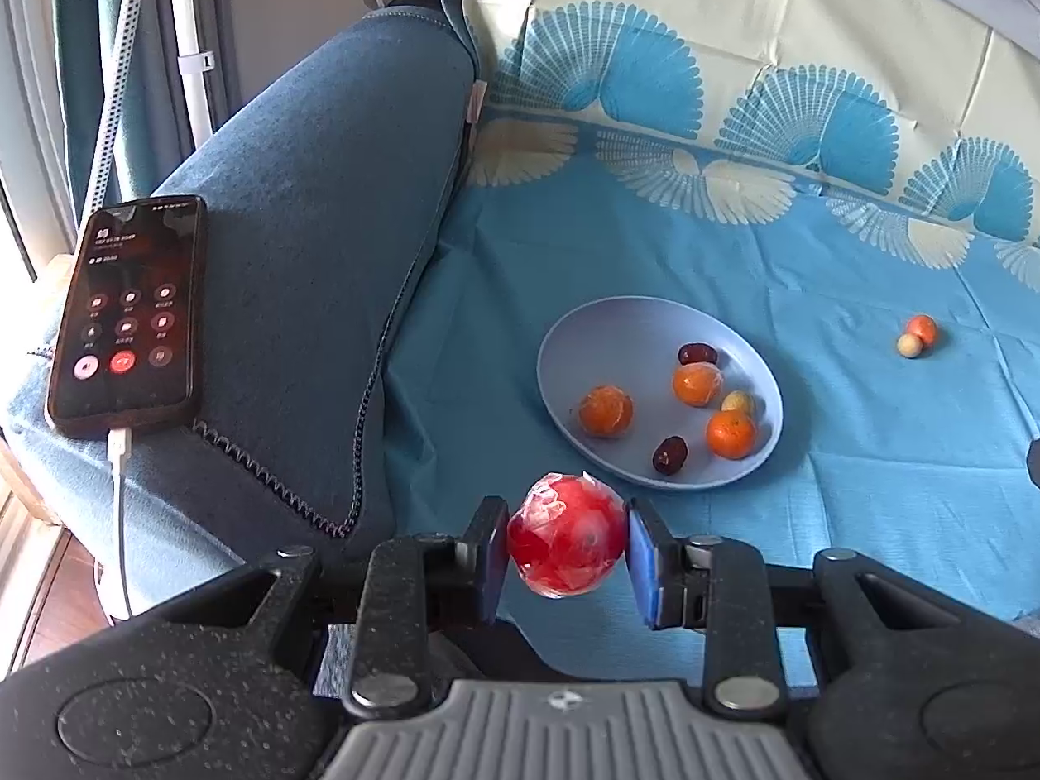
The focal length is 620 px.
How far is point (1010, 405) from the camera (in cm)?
55.7
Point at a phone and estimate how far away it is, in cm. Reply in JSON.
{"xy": [130, 331], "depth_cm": 24.0}
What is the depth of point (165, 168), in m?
0.79
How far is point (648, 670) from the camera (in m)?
0.34
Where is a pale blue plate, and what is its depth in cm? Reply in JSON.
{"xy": [621, 342], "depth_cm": 52.7}
